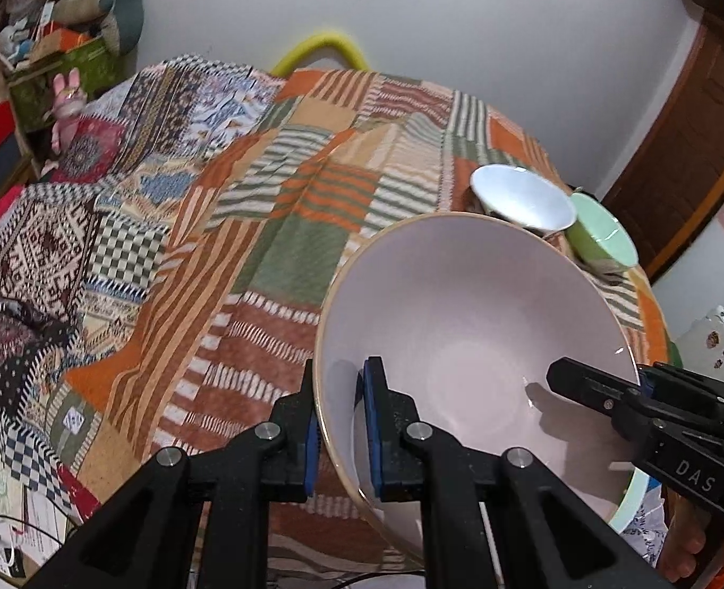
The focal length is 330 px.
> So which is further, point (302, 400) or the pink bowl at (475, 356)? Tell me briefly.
I'd go with the pink bowl at (475, 356).
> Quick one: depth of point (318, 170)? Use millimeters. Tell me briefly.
Depth: 372 mm.
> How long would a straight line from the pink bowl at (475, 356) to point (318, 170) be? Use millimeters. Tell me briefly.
Around 300 mm, point to point.
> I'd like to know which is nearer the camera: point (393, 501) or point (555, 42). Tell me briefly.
The nearer one is point (393, 501).
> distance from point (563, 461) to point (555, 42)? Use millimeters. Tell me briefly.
They're about 1911 mm apart.
